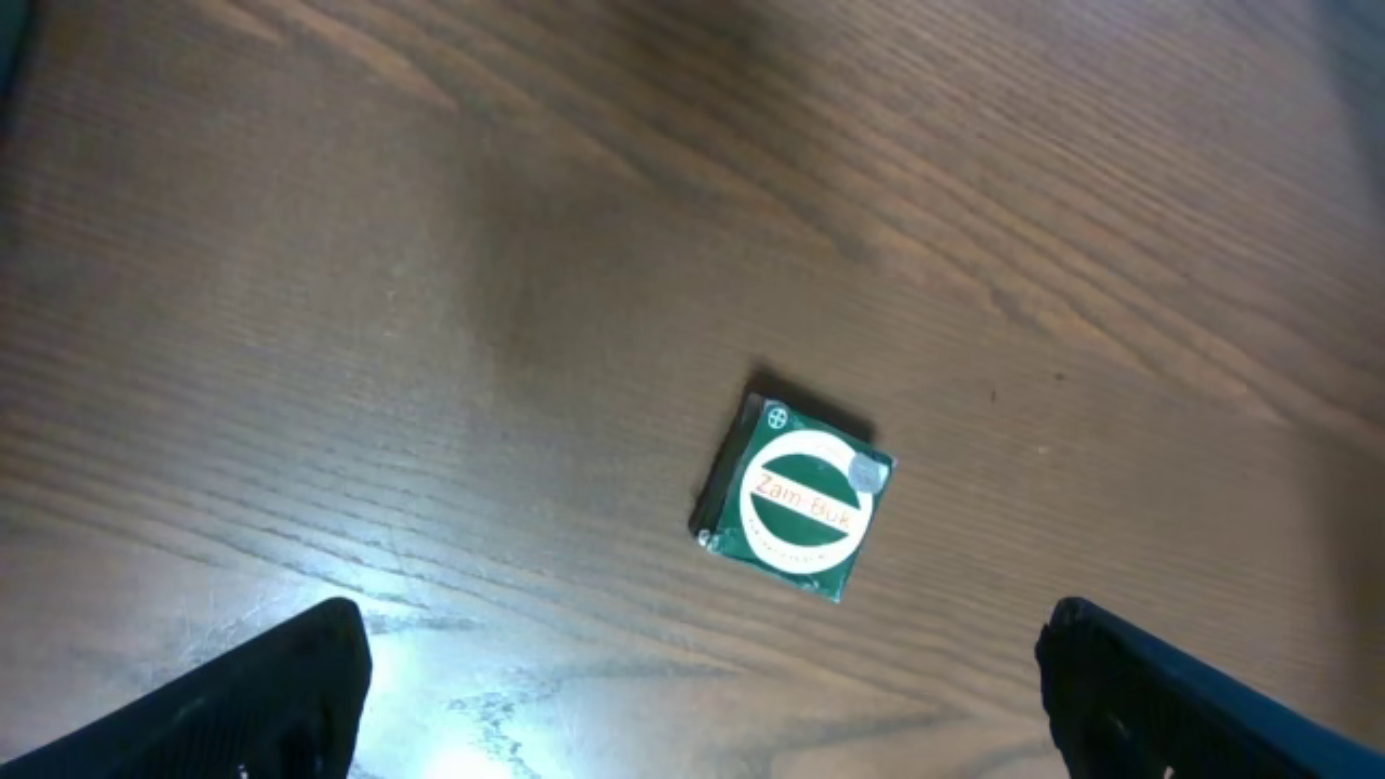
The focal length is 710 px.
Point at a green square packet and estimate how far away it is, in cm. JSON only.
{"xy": [801, 477], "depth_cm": 27.0}
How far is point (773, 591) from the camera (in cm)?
29.4
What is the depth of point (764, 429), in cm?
26.5
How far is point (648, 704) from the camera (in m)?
0.28
